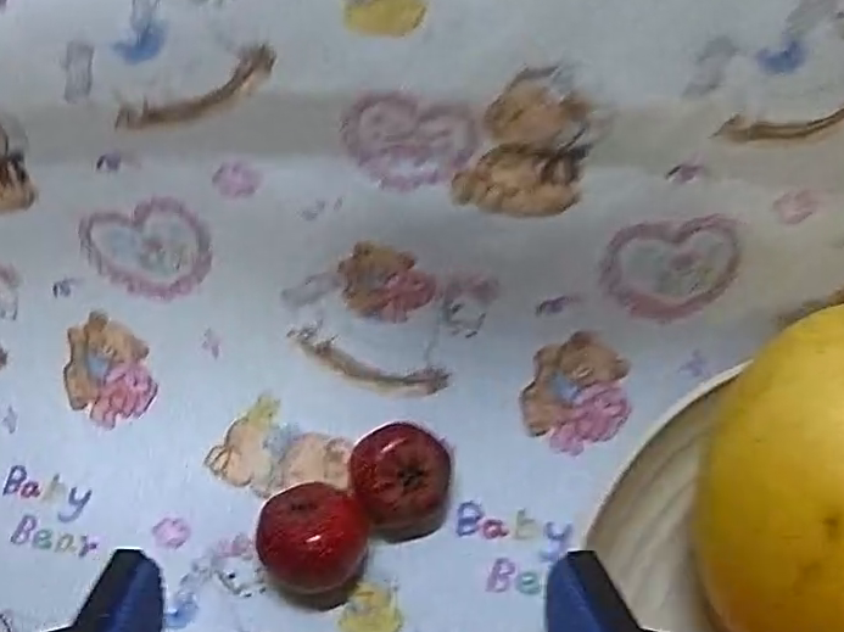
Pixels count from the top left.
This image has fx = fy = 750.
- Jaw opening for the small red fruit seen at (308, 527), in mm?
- 26 mm.
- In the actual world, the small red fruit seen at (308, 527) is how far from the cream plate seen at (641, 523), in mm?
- 81 mm.
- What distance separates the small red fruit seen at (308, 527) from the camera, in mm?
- 170 mm.
